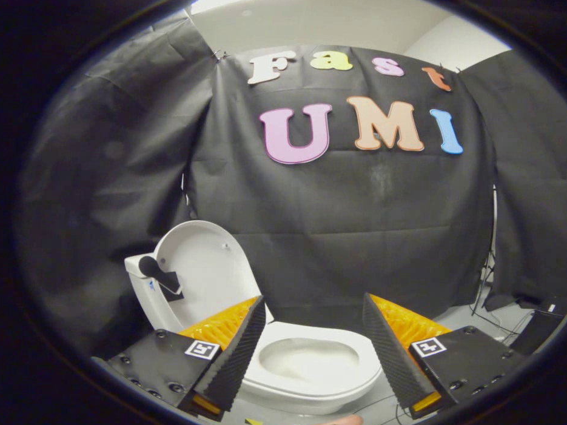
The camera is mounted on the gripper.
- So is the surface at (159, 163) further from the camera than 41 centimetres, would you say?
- yep
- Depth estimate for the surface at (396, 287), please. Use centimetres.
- Close to 68.6 centimetres.
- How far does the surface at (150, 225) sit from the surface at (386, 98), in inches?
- Roughly 42.4 inches.
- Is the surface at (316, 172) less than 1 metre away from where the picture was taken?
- yep
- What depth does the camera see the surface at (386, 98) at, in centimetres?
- The surface at (386, 98) sits about 65.4 centimetres away.
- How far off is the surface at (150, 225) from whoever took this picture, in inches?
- The camera is 21.6 inches from the surface at (150, 225).
